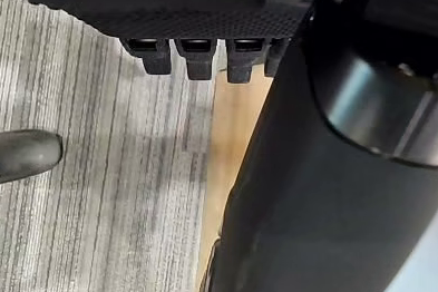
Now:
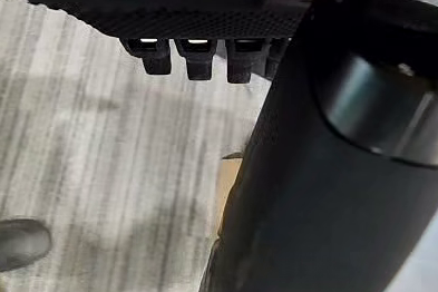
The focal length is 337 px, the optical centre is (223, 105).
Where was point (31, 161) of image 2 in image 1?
[7, 69]
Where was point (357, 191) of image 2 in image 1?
on the gripper
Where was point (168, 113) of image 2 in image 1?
hidden
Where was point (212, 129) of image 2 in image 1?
hidden
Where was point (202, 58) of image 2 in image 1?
on the gripper
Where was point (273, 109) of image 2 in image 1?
on the gripper
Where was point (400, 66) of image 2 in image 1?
on the gripper
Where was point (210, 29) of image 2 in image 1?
on the gripper
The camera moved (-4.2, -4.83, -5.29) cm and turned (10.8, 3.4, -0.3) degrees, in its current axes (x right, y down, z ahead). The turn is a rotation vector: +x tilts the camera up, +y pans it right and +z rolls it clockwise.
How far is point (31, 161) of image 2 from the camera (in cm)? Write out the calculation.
Match in image 1: (7, 69)
Lens distortion: small
Without the rotation = (7, 69) rotated by (-10.8, -3.4, 0.3) degrees = (-22, 131)
Parallax in x = -22 − 31 = -53 px
Pixels from centre = -22 − 223 = -245 px
Depth = (focal length × move right − pixels from centre × move ahead) ÷ parallax = (337 × (-4.2) − (-245) × (-5.29)) ÷ (-53) = (-1415.4 − 1296.05) ÷ (-53) = -2711.45 ÷ (-53) = 51.2 cm
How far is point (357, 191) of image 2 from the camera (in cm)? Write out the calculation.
Match in image 1: it moves with the camera, so can't triangulate
Depth by eye ≈ 7.4 cm
